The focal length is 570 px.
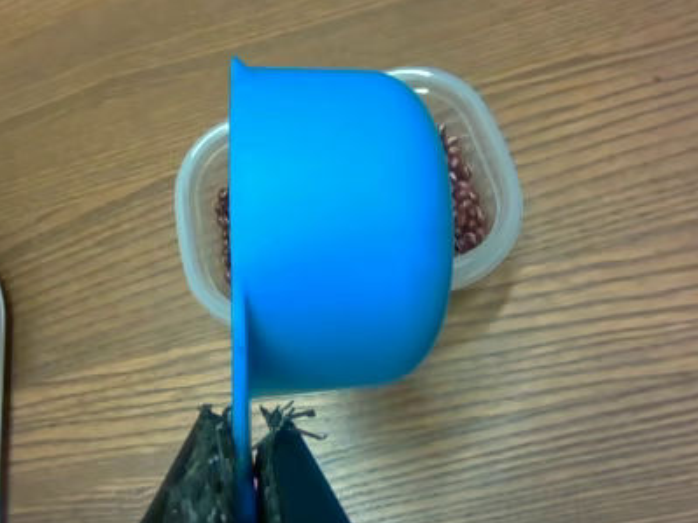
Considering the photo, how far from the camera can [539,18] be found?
14.95 inches

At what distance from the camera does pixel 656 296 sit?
0.312 m

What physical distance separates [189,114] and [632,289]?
29.0 cm

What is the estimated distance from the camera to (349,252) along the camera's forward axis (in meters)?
0.087

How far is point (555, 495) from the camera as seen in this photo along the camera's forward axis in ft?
0.935

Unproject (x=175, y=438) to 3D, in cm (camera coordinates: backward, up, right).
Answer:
(-31.0, -9.9, -9.7)

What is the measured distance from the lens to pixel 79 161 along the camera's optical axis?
1.256 ft

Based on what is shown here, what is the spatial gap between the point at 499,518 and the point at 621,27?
11.62 inches

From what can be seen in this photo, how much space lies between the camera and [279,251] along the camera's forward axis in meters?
0.083

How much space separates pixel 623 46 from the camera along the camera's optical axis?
0.365 m

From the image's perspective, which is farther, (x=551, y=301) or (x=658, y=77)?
(x=658, y=77)

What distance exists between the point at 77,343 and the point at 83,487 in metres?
0.084

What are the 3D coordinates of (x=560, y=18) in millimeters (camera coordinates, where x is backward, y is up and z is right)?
(-378, 155, 133)

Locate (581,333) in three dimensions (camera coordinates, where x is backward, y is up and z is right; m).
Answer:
(-0.309, -0.036, 0.116)

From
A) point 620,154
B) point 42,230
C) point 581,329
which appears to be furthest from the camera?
point 42,230

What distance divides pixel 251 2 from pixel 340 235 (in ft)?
1.275

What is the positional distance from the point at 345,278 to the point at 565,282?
10.15 inches

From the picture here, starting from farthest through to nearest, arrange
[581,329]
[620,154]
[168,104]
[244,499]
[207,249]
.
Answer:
[168,104]
[620,154]
[581,329]
[207,249]
[244,499]

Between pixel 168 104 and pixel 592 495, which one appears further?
pixel 168 104

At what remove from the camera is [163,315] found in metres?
0.336

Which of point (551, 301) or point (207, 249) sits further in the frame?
point (551, 301)

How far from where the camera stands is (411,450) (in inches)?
11.70

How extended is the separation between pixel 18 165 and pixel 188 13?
17.5cm
